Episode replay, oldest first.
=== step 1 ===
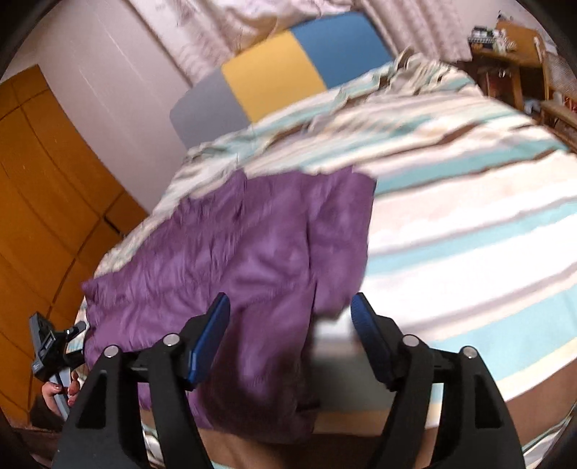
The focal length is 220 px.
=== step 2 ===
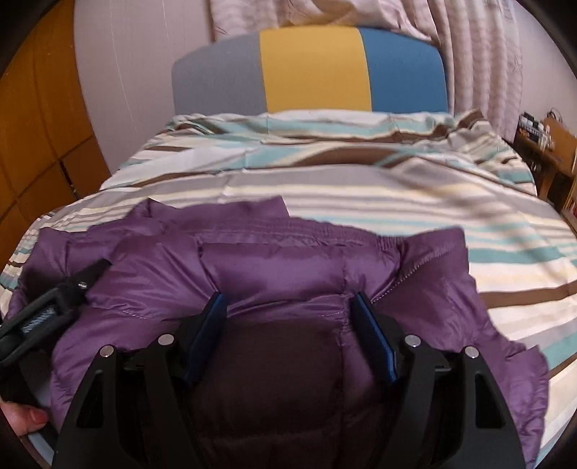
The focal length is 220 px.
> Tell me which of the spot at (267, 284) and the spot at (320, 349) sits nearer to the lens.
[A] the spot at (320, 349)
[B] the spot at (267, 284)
A
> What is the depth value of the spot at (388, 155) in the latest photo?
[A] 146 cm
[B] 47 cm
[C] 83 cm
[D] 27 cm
D
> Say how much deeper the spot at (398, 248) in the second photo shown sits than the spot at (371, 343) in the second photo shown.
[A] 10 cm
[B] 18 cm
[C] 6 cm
C
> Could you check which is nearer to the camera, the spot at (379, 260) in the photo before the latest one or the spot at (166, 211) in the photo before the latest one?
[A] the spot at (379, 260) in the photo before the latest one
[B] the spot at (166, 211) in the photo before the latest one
A
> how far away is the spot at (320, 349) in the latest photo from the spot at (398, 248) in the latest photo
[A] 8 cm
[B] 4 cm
A
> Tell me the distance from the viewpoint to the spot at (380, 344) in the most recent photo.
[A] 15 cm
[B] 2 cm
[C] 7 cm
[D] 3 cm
C
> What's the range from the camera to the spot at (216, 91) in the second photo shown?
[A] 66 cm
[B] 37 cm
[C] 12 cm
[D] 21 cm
A
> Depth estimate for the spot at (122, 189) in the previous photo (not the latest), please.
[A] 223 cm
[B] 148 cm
B
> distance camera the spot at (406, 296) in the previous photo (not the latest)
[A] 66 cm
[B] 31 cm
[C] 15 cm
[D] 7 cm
C
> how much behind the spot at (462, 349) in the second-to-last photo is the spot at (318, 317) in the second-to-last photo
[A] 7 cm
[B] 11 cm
B
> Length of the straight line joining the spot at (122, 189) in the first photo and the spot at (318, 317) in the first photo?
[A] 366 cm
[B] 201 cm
B
